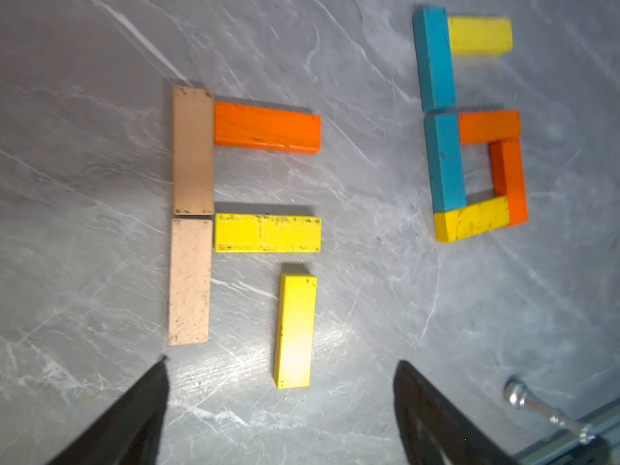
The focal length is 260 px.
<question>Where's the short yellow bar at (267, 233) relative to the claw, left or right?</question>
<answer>I'm going with left.</answer>
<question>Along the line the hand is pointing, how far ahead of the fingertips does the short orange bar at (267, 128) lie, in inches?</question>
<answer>Around 6 in to go.</answer>
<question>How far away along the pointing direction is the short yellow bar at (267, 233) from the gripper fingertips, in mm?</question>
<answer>The short yellow bar at (267, 233): 124 mm.</answer>
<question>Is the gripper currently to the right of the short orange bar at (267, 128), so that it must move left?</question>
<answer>yes</answer>
